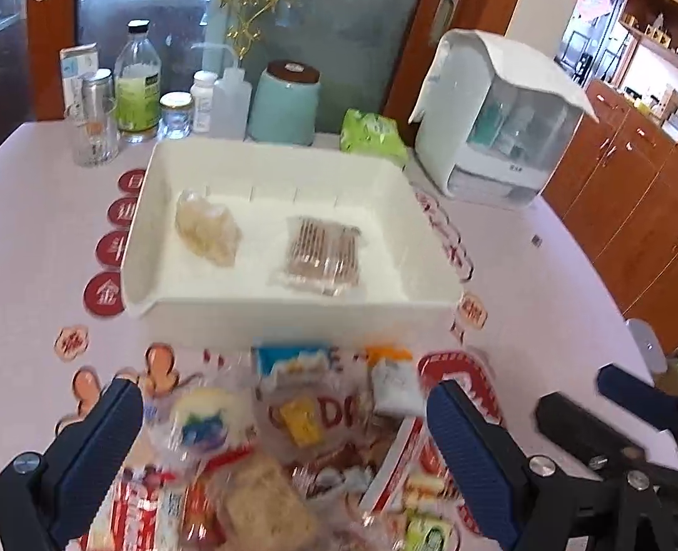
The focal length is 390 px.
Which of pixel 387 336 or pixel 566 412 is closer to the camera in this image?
pixel 566 412

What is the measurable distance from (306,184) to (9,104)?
1878 mm

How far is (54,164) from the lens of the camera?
0.451 metres

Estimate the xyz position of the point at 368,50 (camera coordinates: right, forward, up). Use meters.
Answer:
(0.068, 0.632, 0.418)

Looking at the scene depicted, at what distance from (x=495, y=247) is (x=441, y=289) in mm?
270

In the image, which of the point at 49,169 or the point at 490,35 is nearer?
the point at 49,169

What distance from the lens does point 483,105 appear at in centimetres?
53.8

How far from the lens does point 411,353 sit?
1.355 feet

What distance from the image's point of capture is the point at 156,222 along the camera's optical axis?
0.394 meters

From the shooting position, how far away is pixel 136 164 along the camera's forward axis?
1.633ft

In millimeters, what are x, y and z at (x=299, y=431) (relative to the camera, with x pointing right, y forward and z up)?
(-29, 298, -129)

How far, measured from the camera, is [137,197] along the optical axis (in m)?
0.452

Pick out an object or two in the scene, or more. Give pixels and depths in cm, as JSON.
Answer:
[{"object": "red-and-white wrapper", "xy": [142, 513], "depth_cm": 22.4}, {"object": "white squeeze bottle", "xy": [230, 102], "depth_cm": 53.8}, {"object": "green tissue pack", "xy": [371, 134], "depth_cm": 59.5}, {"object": "small jar", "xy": [177, 114], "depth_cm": 53.9}, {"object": "teal canister", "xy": [284, 101], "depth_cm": 55.3}, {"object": "brown biscuit pack", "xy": [324, 252], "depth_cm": 40.7}]

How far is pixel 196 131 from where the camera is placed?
589mm

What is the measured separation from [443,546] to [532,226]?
0.629 meters

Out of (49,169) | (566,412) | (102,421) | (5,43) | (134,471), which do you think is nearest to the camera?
(102,421)

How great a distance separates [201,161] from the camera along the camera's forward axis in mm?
444

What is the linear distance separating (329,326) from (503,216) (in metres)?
0.505
